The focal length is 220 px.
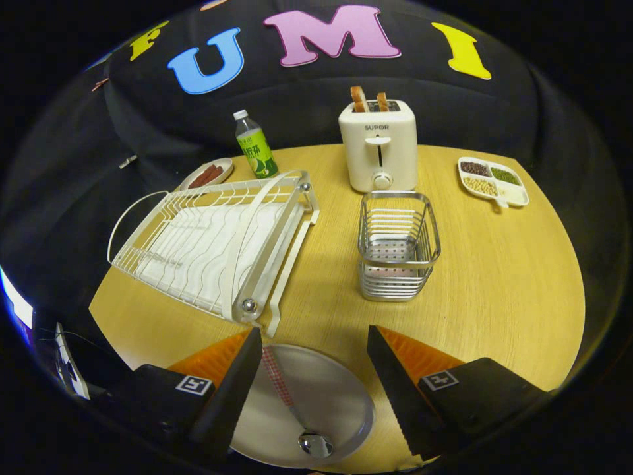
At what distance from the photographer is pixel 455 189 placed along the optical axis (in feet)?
1.136

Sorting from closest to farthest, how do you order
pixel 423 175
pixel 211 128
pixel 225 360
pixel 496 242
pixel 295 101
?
pixel 225 360 < pixel 496 242 < pixel 423 175 < pixel 295 101 < pixel 211 128

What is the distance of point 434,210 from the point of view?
0.319 m

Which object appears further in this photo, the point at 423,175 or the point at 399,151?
the point at 423,175

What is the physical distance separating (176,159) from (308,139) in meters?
0.664

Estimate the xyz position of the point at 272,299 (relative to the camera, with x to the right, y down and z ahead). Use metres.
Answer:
(-0.055, 0.089, 0.256)

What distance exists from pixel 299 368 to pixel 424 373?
147mm

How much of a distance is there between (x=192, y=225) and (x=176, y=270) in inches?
5.64

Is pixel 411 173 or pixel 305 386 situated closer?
pixel 305 386

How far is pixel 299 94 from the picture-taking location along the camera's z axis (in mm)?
515

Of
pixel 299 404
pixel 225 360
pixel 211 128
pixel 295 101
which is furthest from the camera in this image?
pixel 211 128

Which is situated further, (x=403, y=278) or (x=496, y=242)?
(x=496, y=242)

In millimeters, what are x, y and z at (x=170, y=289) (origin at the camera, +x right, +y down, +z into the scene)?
(-264, 105, 315)

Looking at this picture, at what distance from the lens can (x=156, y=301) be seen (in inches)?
12.32

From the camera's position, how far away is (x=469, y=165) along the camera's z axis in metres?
0.365

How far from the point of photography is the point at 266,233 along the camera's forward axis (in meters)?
0.353

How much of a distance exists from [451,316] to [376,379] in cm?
11.4

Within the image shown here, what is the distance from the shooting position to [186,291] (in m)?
0.304

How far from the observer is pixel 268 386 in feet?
0.555

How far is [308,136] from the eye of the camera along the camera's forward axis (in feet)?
2.114

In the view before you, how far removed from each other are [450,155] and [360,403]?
0.604 m

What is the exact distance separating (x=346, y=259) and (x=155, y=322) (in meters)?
0.359

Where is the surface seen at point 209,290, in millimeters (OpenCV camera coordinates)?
(-165, 92, 294)
